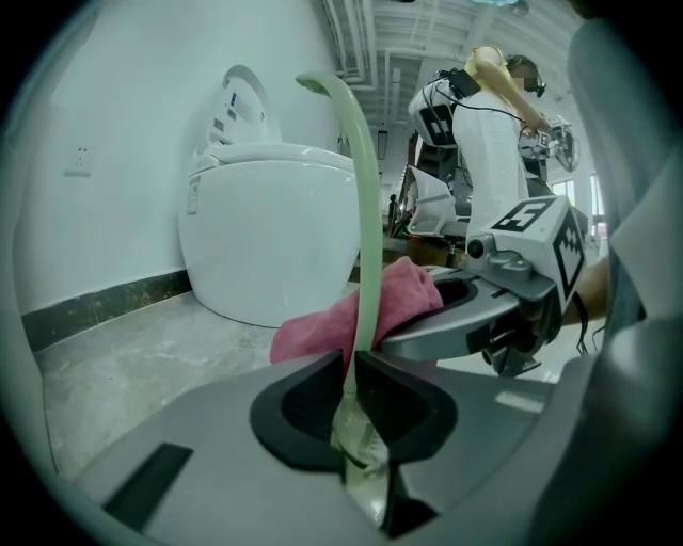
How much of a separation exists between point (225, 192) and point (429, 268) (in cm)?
122.6

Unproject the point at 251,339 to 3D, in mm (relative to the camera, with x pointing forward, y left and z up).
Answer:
(347, 223, -165)

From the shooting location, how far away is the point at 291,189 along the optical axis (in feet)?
0.993

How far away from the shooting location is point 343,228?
1.230ft

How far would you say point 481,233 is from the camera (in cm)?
12.7

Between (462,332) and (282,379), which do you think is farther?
(462,332)

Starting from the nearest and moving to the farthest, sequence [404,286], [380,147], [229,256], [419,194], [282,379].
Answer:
[282,379] < [404,286] < [229,256] < [419,194] < [380,147]

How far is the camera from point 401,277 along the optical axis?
0.121 m

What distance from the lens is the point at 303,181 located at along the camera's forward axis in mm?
303

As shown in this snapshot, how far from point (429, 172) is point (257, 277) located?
3647 millimetres

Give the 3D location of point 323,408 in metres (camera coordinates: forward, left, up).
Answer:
(0.080, 0.011, -0.083)

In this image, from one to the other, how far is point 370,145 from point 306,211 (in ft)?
0.837

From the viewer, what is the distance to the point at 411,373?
6.7 cm

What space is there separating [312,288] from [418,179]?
1.203 meters

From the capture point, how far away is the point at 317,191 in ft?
1.038

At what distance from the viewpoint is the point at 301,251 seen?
35.1 centimetres

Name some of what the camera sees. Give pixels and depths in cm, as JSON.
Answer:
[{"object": "brush", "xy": [367, 214], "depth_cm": 9.6}]

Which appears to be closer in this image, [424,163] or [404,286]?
[404,286]
